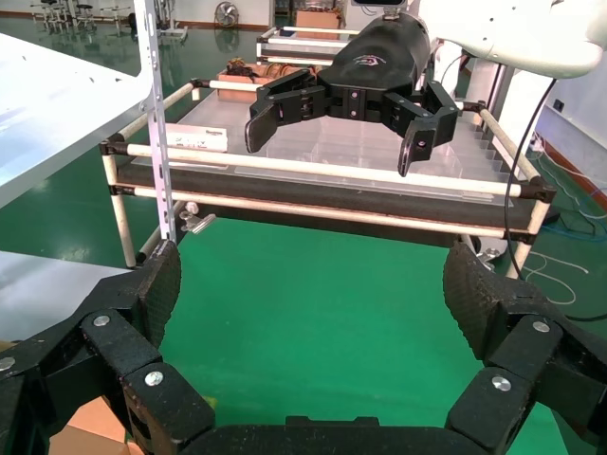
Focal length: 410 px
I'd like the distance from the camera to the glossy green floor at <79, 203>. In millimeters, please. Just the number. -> 2367
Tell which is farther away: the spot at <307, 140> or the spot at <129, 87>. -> spot at <307, 140>
